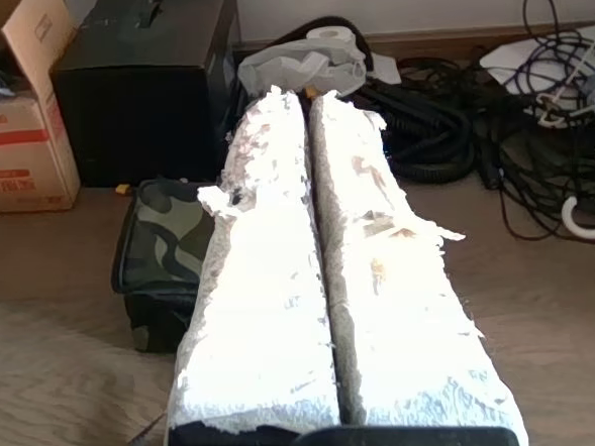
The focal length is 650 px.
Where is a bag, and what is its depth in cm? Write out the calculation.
Location: (162, 245)
Edges: (136, 349), (179, 180)
Apparent size = sqrt((179 - 136)^2 + (349 - 180)^2) = 174 px
Physical size: about 23.7 cm
Distance from the camera = focal length * physical size / apparent size = 650 * 23.7 / 174 = 88.5 cm
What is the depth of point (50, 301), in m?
0.994
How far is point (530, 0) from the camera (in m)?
1.368
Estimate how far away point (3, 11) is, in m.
1.187
